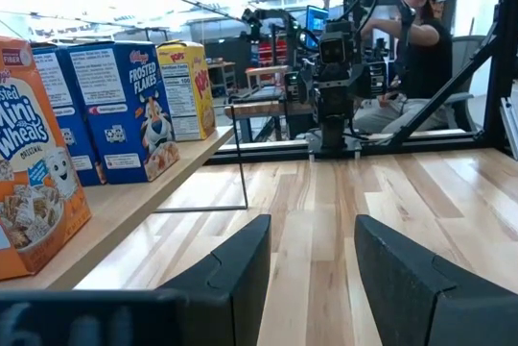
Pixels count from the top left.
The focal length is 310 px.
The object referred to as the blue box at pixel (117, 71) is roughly 11.8 centimeters long.
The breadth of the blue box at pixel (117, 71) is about 7.6 centimeters.
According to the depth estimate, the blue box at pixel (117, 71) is 24.9 centimeters from the camera.
